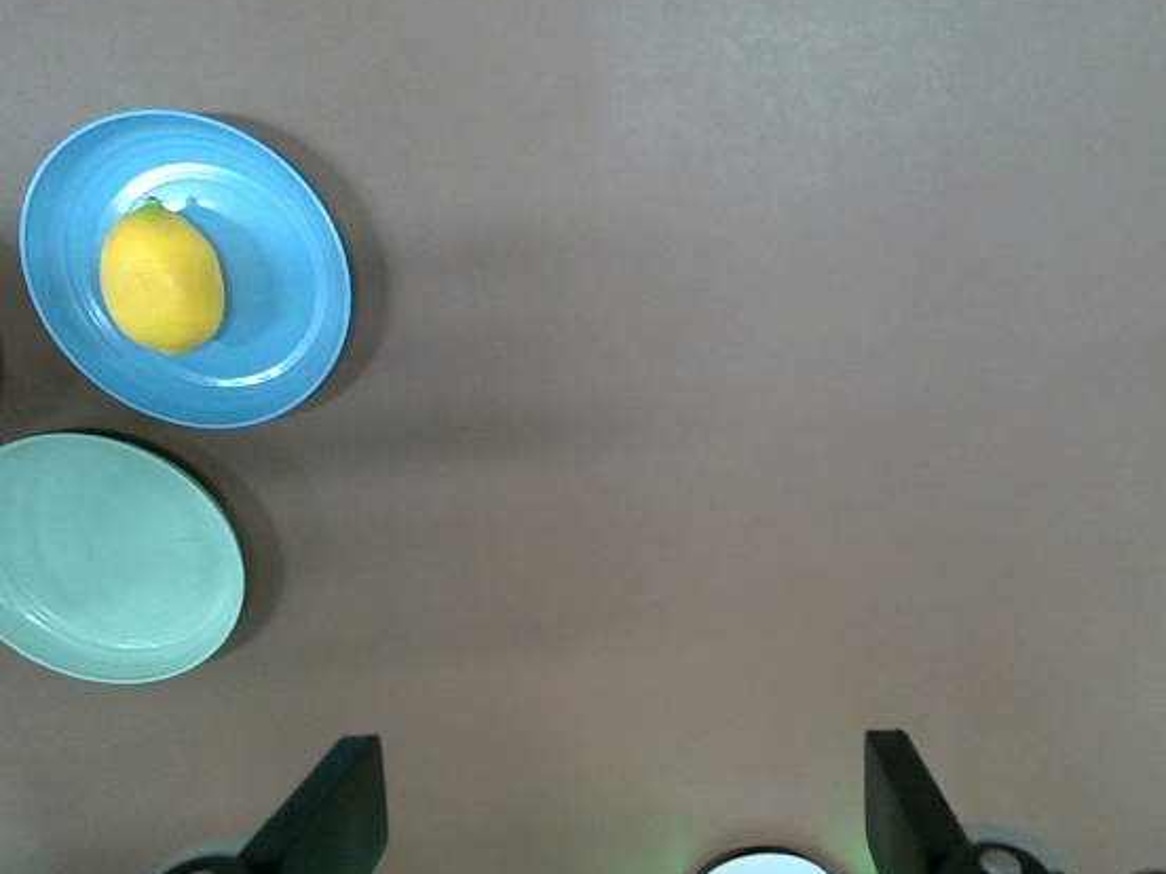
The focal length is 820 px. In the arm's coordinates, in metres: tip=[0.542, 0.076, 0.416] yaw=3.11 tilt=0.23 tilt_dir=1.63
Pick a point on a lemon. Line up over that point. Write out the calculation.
Lemon: pixel (161, 283)
Where the gripper would land: (645, 327)
Error right in the picture ~ -0.279 m
Error up in the picture ~ 0.043 m
Picture right, in the arm's axes = (cos(yaw), sin(yaw)) = (cos(3.11), sin(3.11)) = (-1.000, 0.032)
Picture up, in the arm's axes = (-sin(yaw), cos(yaw)) = (-0.032, -1.000)
Move = error right * picture right + error up * picture up = -0.279 * (-1.000, 0.032) + 0.043 * (-0.032, -1.000) = (0.278, -0.052) m
New position = tip + move = (0.542, 0.076) + (0.278, -0.052) = (0.820, 0.024) m
Distance to move = sqrt(0.278**2 + (-0.052)**2) = 0.283 m
Lined up before the move (within 0.02 m)? 0.283 >= 0.02, so no
